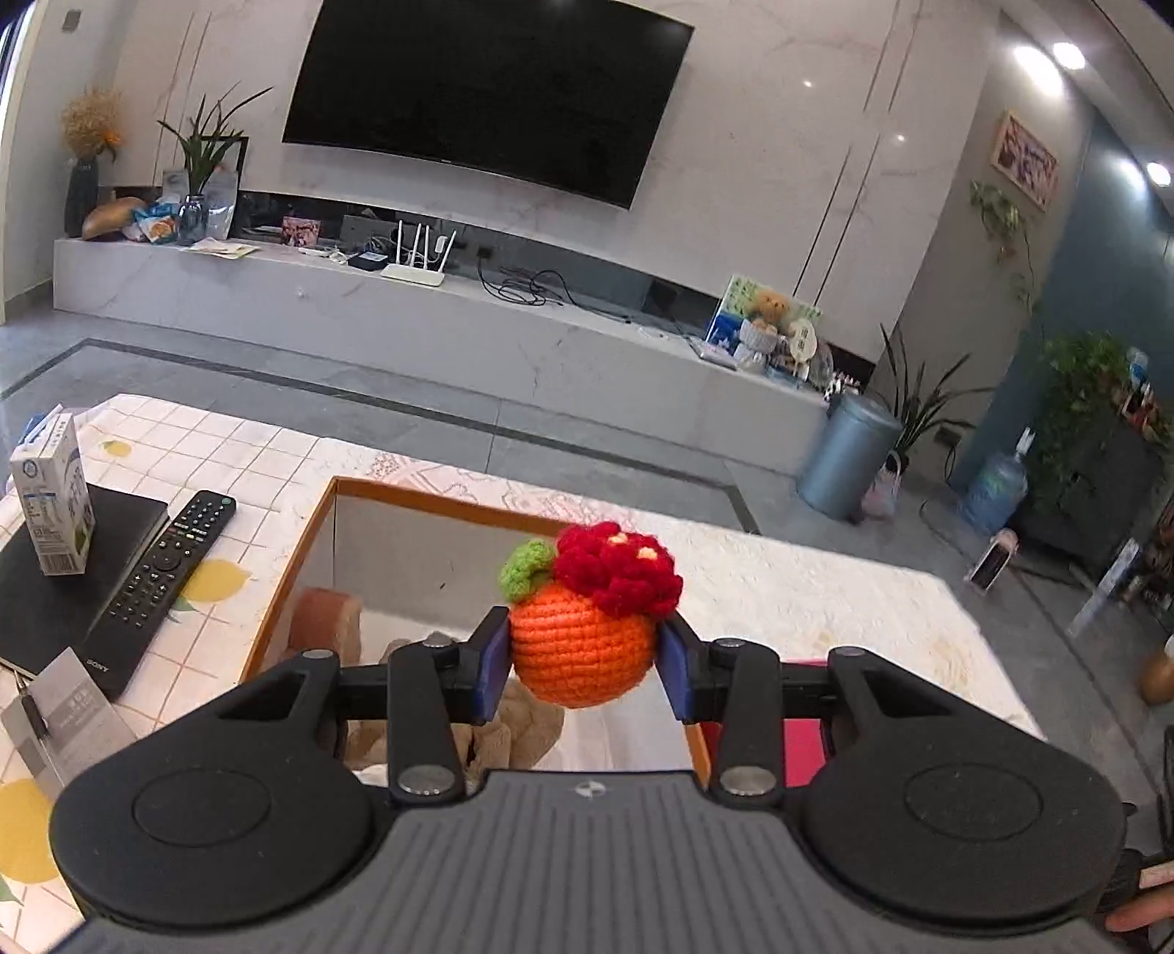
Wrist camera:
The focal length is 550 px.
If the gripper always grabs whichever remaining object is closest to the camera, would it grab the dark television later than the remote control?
yes

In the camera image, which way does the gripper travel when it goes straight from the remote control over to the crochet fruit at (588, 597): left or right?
right

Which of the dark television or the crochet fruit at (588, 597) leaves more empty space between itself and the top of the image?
the crochet fruit

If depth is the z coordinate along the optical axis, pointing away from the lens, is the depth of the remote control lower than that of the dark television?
yes

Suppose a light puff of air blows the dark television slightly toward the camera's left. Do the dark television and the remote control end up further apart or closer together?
closer together

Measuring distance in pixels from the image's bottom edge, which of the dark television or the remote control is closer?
the remote control

